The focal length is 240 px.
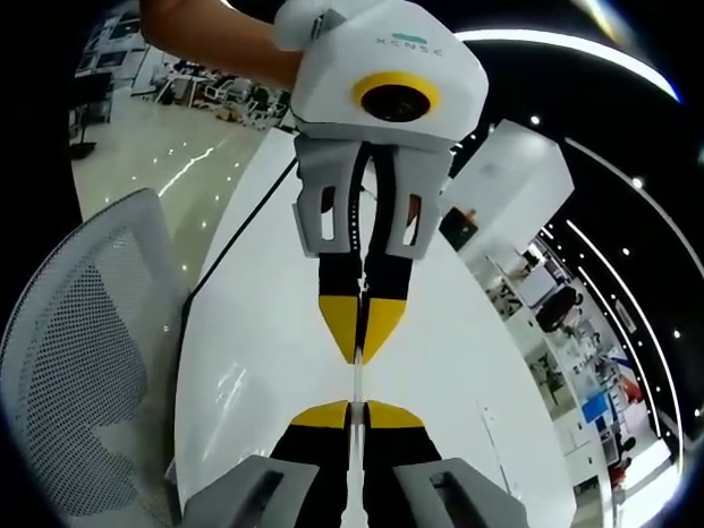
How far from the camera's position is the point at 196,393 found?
0.632 feet

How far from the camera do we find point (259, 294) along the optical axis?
0.351 m

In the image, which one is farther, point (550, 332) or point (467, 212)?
point (467, 212)

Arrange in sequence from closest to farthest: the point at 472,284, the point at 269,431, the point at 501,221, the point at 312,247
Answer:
the point at 312,247 < the point at 269,431 < the point at 472,284 < the point at 501,221

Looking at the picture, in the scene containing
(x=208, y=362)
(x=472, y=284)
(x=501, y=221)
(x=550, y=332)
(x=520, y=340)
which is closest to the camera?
(x=208, y=362)

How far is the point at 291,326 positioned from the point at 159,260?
212mm

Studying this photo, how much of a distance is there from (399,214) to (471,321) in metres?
0.737

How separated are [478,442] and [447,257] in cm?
88.6

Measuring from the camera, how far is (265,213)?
521 mm

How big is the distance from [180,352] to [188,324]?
0.135 feet

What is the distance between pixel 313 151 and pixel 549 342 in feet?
8.391

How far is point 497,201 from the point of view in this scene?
2318mm

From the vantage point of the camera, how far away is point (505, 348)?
29.98 inches

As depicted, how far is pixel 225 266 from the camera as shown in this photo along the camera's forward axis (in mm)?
348

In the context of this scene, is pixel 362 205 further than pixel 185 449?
Yes

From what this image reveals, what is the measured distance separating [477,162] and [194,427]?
338.7 cm

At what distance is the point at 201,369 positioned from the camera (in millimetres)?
216

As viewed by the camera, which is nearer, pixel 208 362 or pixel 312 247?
pixel 312 247

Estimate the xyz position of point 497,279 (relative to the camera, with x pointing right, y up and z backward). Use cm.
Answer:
(180.0, -15.5, -260.9)

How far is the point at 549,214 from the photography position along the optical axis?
2.246 m

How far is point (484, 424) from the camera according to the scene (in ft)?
1.274

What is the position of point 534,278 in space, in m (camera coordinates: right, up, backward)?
(1.892, -0.099, -1.982)

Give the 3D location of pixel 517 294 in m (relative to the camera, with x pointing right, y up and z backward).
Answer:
(1.741, -0.277, -2.095)
